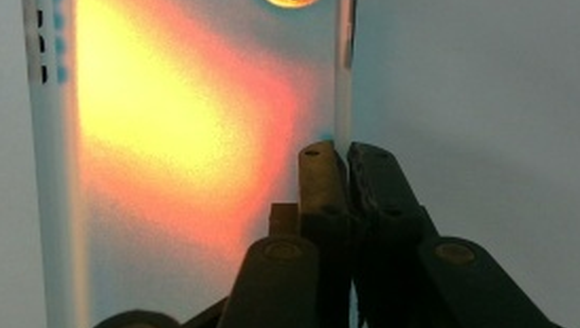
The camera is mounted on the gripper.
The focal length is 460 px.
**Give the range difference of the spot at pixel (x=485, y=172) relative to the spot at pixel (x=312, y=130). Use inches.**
1.3 in

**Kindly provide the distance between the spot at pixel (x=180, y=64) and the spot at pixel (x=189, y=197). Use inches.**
1.0 in

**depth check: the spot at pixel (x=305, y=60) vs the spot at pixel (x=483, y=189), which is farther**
the spot at pixel (x=483, y=189)

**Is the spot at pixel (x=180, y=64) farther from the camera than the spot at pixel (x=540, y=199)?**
no

